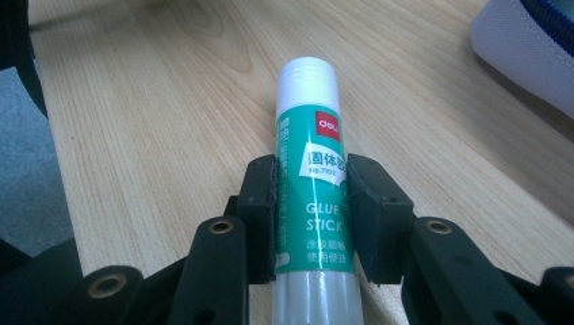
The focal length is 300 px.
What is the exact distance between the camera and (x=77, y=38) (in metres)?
0.18

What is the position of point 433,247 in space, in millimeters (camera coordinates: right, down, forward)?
(31, 18, 61)

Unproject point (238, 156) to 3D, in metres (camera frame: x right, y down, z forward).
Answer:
(-0.020, -0.002, 0.127)

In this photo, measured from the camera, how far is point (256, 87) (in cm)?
14.7

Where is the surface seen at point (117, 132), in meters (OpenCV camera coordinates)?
(-0.081, -0.014, 0.139)

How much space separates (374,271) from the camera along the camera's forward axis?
0.07m

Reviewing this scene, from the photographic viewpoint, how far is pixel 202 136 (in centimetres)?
13.4

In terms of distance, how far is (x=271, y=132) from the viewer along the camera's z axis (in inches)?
5.21

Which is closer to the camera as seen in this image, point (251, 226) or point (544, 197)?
point (251, 226)

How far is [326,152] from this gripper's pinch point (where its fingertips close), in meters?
0.02

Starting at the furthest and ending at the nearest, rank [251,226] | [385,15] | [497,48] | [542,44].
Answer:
[385,15] → [497,48] → [542,44] → [251,226]

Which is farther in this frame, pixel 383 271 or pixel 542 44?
pixel 542 44

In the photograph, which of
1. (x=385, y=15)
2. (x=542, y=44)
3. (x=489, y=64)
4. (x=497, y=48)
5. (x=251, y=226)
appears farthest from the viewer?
(x=385, y=15)

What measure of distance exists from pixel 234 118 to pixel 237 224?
0.08 m

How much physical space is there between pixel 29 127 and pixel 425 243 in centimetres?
135.9

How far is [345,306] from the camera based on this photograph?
0.230ft

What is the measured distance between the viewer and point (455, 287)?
2.00 inches

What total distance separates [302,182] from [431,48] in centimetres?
11.7

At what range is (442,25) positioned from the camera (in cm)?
16.1

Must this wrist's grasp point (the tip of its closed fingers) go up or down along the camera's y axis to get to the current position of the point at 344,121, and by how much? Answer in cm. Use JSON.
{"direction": "up", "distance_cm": 2.5}

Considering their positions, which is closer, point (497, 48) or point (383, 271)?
point (383, 271)

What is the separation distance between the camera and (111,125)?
0.14m

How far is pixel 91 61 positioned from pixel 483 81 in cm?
20.9

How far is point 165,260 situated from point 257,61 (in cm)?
10.6

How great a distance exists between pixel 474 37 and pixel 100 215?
0.602 ft

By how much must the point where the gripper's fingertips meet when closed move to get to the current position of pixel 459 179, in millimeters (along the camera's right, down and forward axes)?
(59, 0, 2)

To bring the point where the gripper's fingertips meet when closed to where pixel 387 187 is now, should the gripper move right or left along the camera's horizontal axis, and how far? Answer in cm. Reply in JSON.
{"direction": "right", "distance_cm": 1.8}
